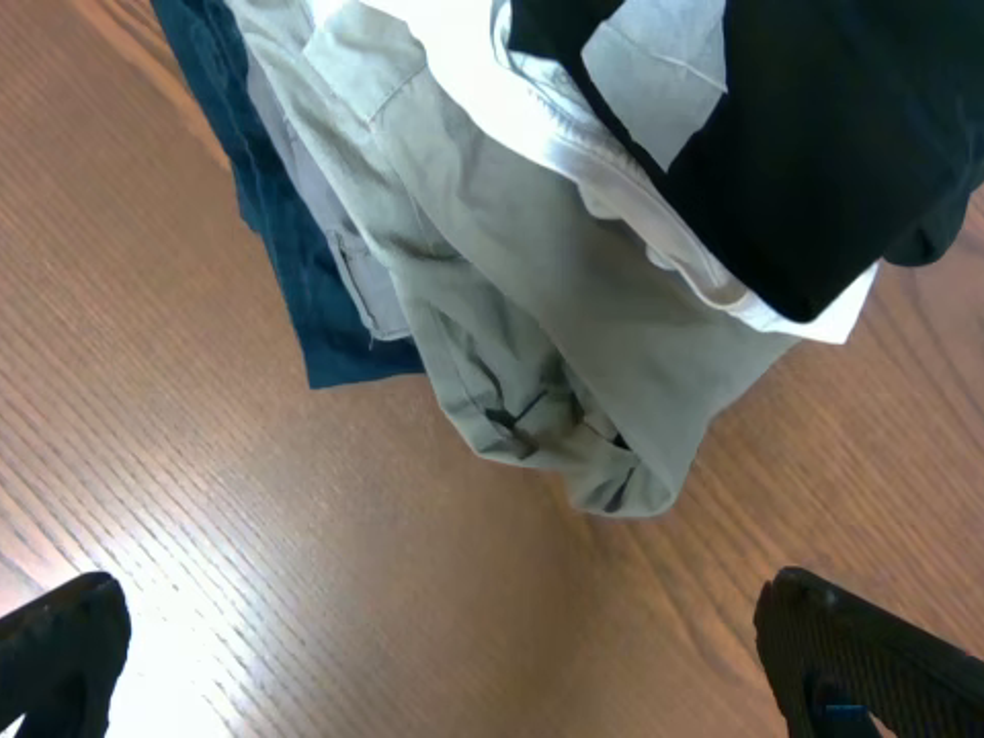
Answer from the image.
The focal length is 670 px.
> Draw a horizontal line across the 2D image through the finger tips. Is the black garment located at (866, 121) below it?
No
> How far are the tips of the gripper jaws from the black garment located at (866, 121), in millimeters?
Approx. 220 mm
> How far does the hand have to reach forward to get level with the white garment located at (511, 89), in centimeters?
Approx. 18.0 cm
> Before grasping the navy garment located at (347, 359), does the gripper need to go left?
Yes
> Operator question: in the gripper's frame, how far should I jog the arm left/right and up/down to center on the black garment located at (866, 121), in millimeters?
Right by 140 mm, up by 50 mm
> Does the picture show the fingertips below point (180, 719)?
No
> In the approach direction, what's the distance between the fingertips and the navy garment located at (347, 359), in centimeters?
Approx. 20.6 cm
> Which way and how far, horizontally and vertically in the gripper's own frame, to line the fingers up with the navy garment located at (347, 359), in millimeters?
Left by 45 mm, down by 58 mm
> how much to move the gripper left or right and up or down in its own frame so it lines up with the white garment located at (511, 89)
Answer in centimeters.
Right by 2.3 cm, up by 5.8 cm
